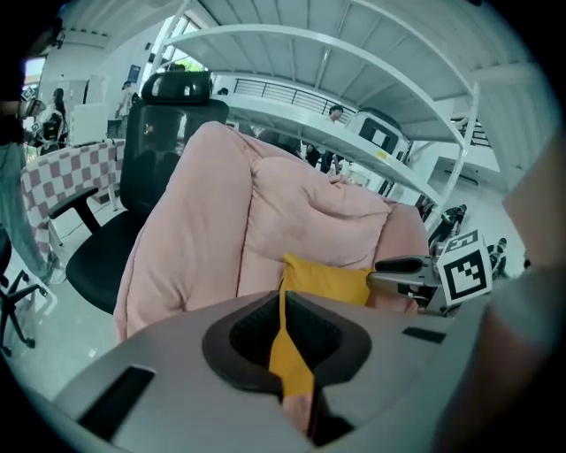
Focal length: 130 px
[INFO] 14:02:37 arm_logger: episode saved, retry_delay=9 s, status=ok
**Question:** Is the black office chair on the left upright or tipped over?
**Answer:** Upright

**Question:** Tell me the distance between the spot at (186, 203) and the cushion near (327, 284). Measure in cm. Roughly is fine.
**Answer:** 23

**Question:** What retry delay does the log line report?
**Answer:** 9 s

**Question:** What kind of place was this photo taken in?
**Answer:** It was taken indoors, in a bright workspace with white metal shelving and office chairs.

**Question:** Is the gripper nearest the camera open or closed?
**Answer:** It looks closed, pinching a strip of yellow material.

**Question:** Give the depth of the spot at (248, 202) relative to the camera. Measure in cm. Roughly is fine.
**Answer:** 25

